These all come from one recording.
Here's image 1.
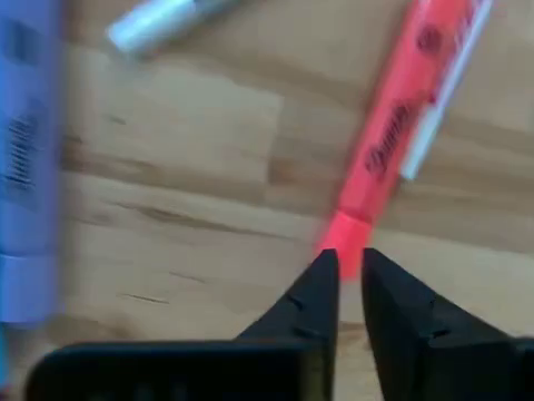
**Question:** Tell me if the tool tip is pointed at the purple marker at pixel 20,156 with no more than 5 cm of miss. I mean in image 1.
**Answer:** No

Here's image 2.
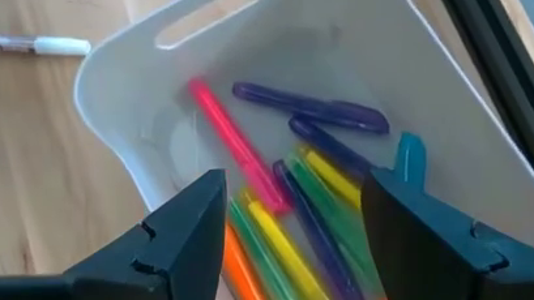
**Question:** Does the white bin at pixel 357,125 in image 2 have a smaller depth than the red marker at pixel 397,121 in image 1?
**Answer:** No

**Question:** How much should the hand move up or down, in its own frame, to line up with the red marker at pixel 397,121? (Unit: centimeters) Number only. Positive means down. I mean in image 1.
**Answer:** -3.7

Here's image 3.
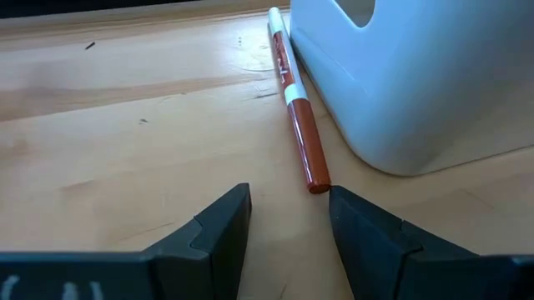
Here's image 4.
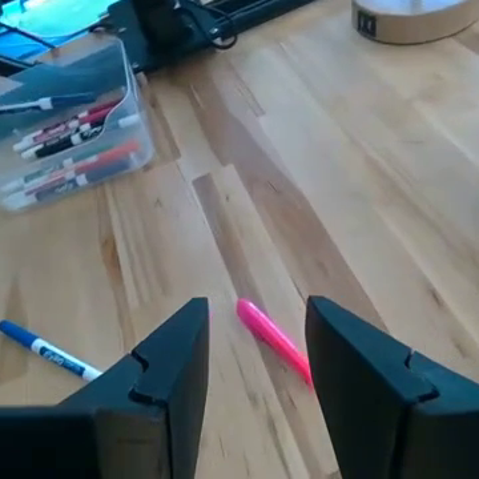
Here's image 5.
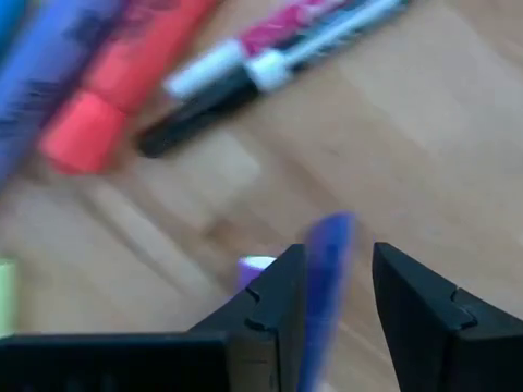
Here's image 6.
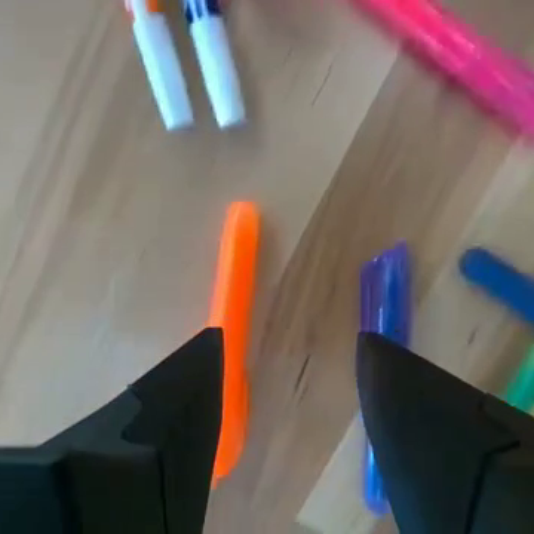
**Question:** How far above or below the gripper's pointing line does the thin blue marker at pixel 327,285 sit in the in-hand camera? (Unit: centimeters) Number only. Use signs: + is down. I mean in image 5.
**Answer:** 1.9

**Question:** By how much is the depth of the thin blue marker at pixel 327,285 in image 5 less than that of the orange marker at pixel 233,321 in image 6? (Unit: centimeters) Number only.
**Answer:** 2.1

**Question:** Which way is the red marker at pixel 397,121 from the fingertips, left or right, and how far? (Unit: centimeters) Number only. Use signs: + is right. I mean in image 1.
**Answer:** 1.9

